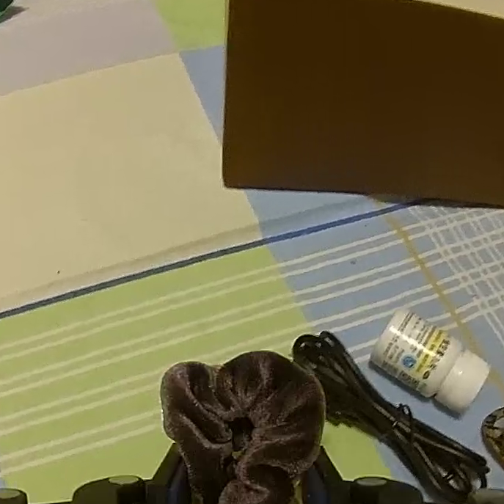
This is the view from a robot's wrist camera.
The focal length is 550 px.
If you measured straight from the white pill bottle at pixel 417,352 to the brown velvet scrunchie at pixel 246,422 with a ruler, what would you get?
Approx. 99 millimetres
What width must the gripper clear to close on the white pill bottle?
Approx. 27 millimetres
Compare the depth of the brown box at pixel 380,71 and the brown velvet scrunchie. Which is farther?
The brown box
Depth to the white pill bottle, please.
Approx. 209 millimetres
